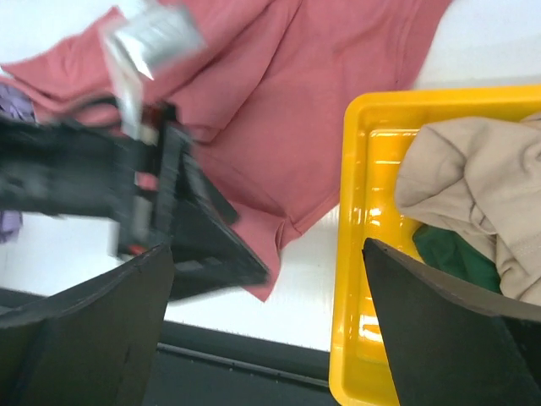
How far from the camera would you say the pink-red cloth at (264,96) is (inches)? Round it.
14 inches.
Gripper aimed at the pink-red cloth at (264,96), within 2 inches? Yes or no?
No.
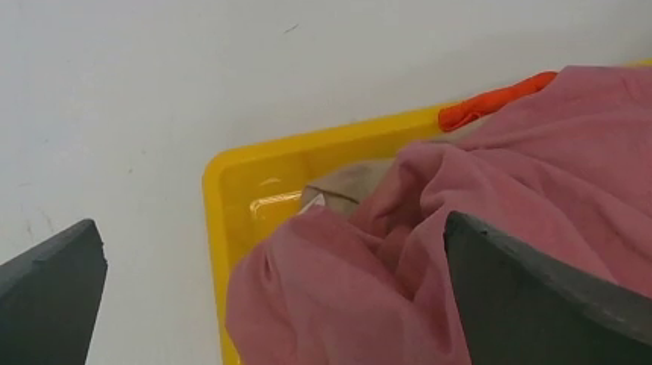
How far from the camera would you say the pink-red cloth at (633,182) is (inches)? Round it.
11 inches.
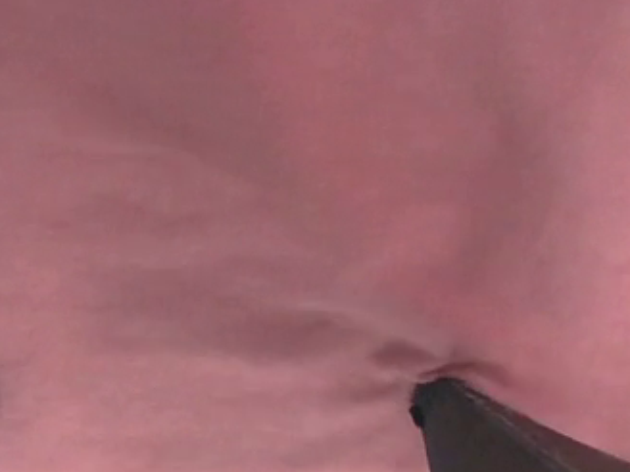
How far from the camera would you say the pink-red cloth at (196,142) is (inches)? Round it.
5 inches.
